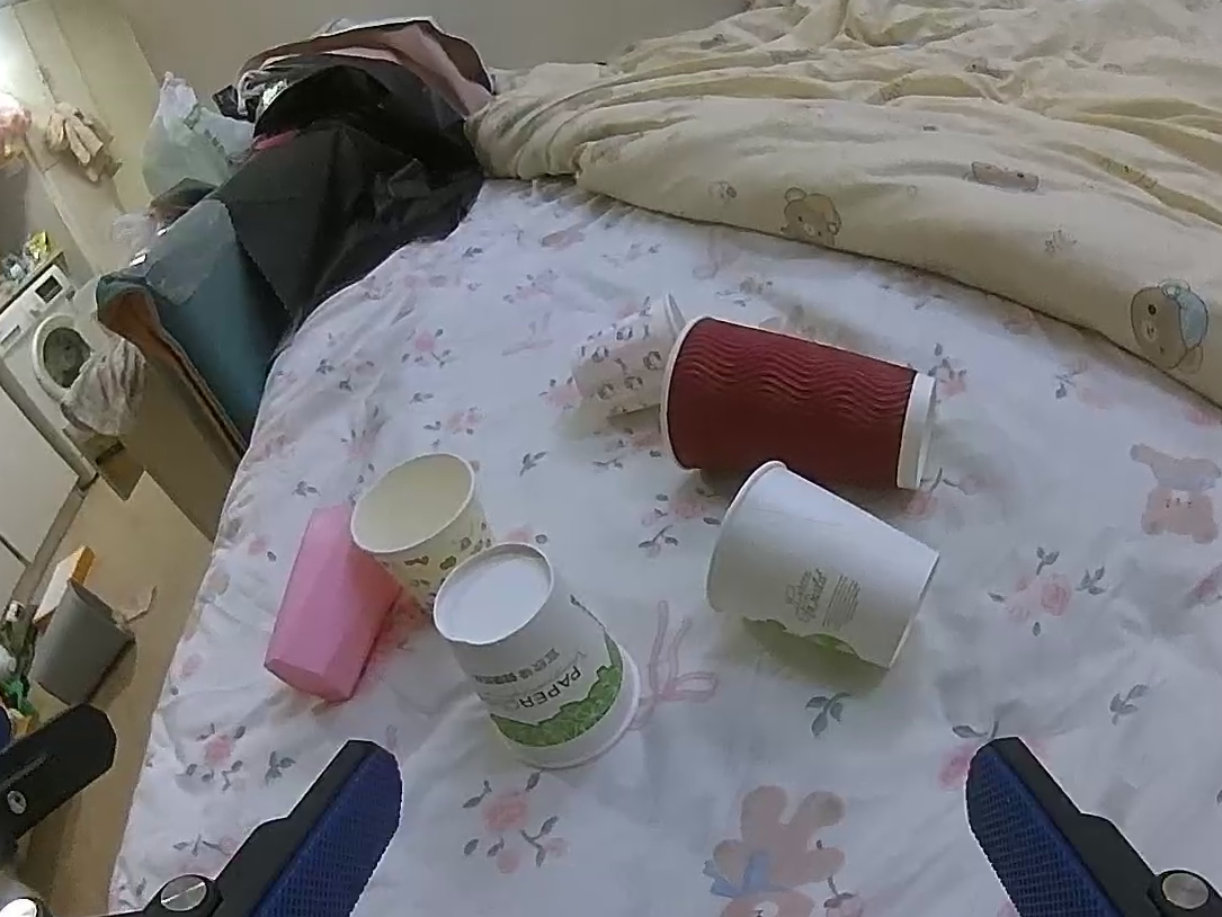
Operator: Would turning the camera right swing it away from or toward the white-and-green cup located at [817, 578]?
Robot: toward
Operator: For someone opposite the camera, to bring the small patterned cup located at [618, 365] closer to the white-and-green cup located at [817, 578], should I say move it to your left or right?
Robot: left
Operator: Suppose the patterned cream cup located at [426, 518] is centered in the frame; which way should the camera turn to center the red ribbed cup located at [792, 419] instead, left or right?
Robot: right
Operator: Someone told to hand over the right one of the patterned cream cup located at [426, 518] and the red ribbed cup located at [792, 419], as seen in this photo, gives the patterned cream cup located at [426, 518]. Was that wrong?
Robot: yes
